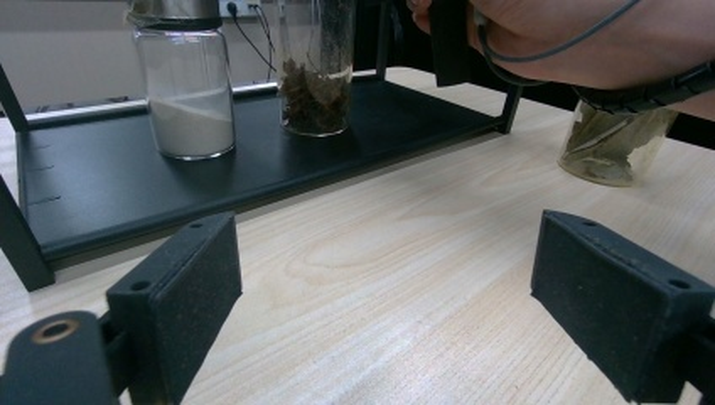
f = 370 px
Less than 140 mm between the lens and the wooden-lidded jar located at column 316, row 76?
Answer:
No
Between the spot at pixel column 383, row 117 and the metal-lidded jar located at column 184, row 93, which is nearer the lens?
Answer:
The metal-lidded jar located at column 184, row 93
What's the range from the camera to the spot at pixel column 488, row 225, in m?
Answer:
0.232 m
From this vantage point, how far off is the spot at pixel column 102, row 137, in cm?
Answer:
28.9 cm
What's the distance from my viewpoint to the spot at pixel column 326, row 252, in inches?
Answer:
7.9 in
